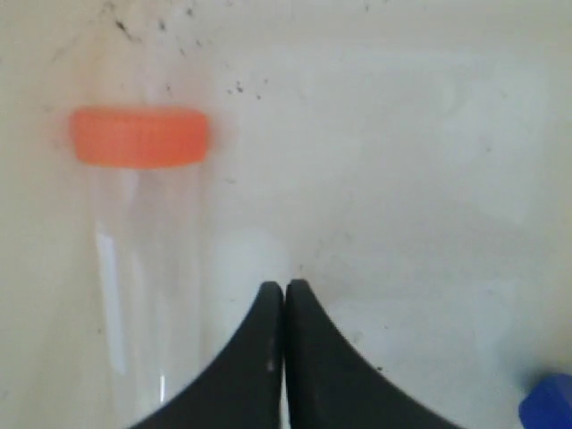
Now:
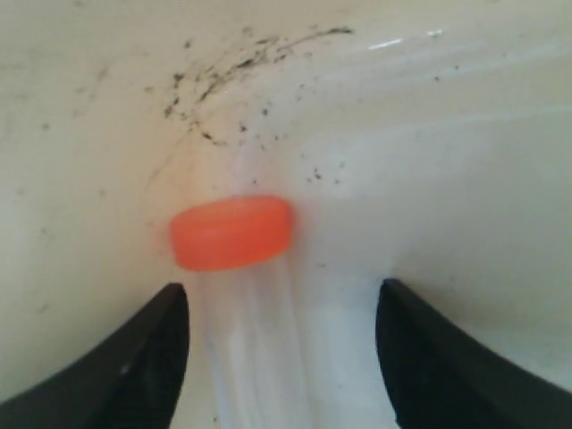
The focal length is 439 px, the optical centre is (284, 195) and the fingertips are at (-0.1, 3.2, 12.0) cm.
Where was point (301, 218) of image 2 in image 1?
[219, 131]
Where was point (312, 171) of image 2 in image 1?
[234, 83]
